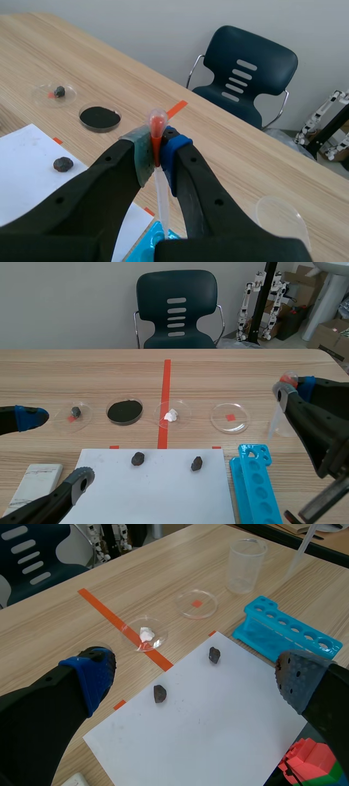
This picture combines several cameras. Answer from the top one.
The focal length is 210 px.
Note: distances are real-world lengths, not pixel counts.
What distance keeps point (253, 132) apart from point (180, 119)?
0.688 ft

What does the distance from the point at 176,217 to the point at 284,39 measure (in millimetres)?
1283

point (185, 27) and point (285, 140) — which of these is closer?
point (185, 27)

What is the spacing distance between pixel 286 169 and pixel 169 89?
376 mm

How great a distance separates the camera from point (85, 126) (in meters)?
0.444

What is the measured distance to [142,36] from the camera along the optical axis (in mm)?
1138

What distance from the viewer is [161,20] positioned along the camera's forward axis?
1.091 meters

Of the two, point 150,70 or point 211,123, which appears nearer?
point 211,123

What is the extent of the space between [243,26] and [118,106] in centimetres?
97.3

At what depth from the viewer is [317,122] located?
1.641m

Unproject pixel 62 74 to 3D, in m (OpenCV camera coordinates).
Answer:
(-0.298, -0.143, 0.546)

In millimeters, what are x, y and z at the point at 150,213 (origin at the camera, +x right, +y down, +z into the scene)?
(-44, 136, 349)

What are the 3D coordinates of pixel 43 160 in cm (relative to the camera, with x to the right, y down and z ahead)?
(-23.2, 5.3, 36.4)

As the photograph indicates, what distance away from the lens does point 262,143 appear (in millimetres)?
561

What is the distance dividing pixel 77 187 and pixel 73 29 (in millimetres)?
836

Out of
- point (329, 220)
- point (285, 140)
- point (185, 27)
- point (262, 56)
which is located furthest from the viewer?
point (285, 140)

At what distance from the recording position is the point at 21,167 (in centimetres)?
34.5

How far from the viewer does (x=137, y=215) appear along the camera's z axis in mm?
339

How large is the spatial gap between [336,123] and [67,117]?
1789 mm

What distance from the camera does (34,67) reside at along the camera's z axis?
1.764 feet

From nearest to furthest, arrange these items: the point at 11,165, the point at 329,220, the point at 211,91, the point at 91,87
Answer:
the point at 11,165 < the point at 329,220 < the point at 91,87 < the point at 211,91

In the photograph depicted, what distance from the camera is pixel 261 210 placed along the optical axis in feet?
1.039

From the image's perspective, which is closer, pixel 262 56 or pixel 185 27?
pixel 262 56
